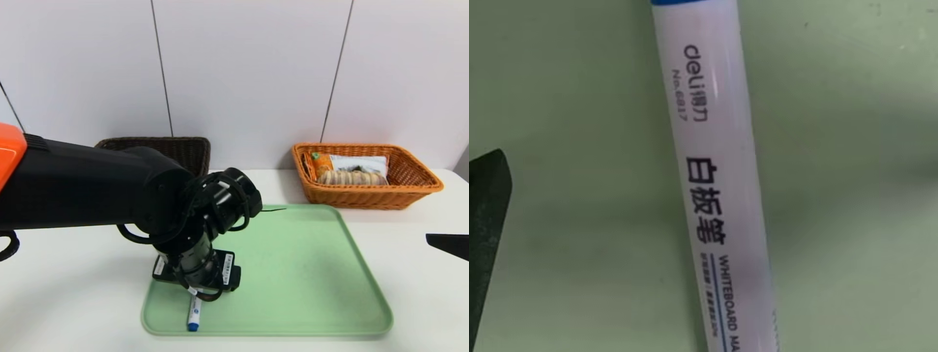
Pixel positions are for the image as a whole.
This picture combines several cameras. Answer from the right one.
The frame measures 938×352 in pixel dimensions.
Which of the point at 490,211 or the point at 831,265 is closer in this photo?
the point at 490,211

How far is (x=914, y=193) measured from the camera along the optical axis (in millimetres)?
137

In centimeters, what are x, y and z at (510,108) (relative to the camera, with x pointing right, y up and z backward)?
(-4.1, 1.4, -13.1)

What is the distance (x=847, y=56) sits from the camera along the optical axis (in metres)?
0.126

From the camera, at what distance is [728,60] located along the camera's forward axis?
0.113 metres

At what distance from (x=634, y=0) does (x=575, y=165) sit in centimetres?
3.7

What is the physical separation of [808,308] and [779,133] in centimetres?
4.4

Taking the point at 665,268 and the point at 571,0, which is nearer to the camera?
the point at 571,0

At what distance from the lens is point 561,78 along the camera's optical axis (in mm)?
128

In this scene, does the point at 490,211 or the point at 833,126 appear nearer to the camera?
the point at 490,211

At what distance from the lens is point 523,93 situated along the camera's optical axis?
0.425ft

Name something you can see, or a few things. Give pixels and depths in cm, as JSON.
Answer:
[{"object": "white marker", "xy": [716, 213], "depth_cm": 12.2}]

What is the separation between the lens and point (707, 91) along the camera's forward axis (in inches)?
4.48

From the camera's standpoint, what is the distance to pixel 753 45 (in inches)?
4.95

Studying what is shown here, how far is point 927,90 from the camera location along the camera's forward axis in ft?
0.423

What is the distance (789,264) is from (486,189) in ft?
0.229

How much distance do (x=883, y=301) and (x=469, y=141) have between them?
0.101 meters

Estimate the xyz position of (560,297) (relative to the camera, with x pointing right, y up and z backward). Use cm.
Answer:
(-3.4, -2.9, -14.7)
